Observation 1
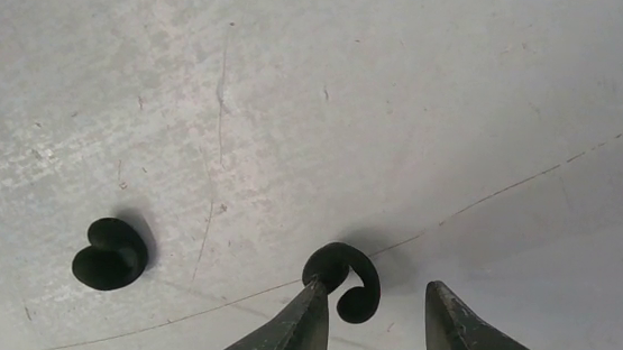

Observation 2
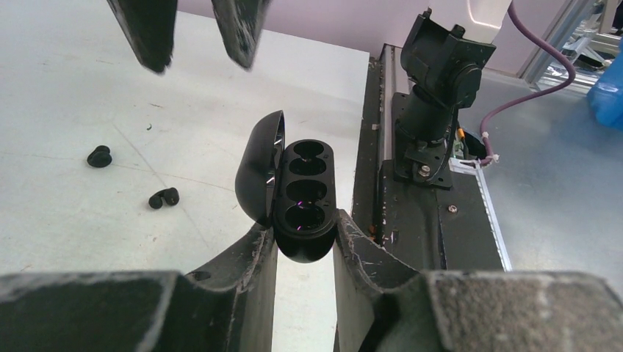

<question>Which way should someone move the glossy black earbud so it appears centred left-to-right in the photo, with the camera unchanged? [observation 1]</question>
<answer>right</answer>
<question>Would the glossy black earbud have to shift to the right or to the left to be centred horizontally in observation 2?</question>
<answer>right</answer>
